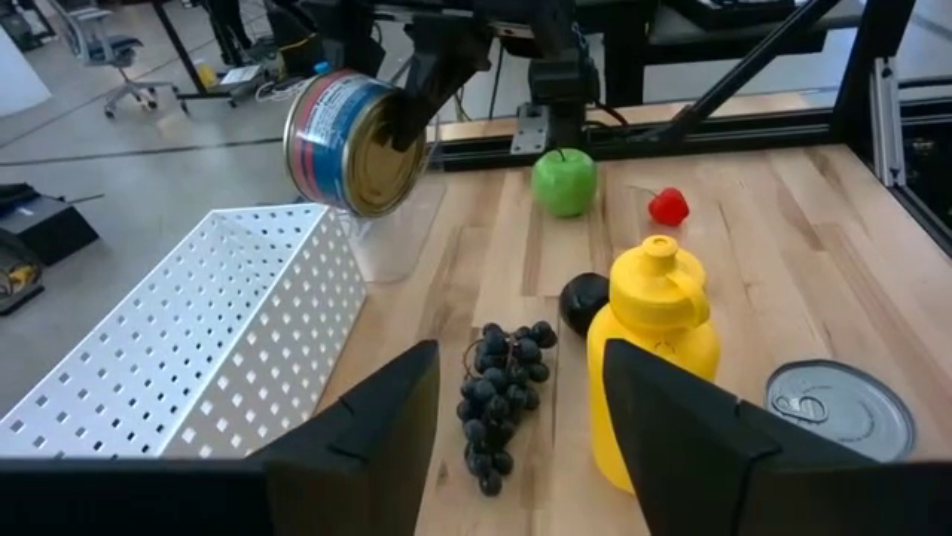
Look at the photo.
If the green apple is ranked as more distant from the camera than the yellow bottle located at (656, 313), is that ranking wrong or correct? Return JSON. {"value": "correct"}
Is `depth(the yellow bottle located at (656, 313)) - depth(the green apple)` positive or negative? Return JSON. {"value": "negative"}
